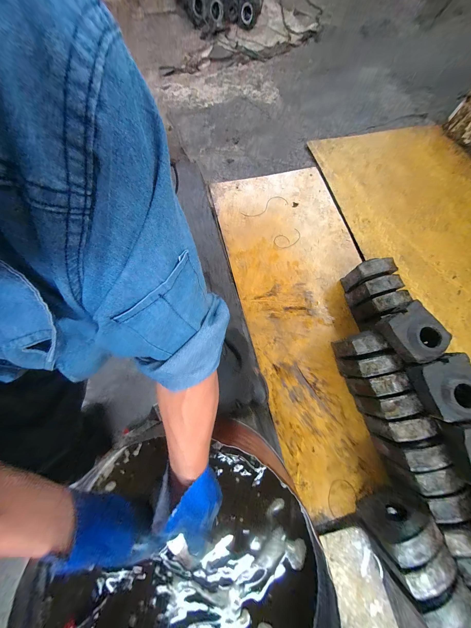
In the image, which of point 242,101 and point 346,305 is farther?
point 242,101

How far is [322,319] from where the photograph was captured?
3.146ft

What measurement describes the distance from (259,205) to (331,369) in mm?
954

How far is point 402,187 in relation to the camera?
3.857 feet

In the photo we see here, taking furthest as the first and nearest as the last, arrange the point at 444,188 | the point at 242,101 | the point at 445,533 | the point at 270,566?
the point at 242,101
the point at 444,188
the point at 445,533
the point at 270,566

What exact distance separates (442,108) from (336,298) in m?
1.64

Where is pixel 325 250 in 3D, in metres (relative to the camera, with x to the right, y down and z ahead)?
(0.471, -0.332, 1.044)

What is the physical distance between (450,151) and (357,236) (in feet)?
3.22

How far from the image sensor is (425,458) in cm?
63.2

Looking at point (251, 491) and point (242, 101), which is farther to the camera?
point (242, 101)

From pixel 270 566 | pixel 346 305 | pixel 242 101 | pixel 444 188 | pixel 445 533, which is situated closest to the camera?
pixel 270 566

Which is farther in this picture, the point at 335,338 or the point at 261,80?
the point at 261,80

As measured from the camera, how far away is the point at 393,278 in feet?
2.69

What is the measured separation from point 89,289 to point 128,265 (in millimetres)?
34

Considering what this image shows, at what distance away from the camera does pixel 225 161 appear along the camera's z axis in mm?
1221

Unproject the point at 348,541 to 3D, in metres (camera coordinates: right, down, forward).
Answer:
(0.405, 0.818, 0.714)

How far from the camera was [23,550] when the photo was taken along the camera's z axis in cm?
25.1

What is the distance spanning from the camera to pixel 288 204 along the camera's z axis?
114.4cm

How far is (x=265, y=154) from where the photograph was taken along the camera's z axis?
1241mm

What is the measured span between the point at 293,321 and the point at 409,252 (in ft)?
2.53

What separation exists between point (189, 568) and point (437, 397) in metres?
0.83

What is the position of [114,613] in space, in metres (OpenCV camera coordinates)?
(-0.255, 0.628, 0.417)

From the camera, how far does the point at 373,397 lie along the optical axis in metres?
0.70
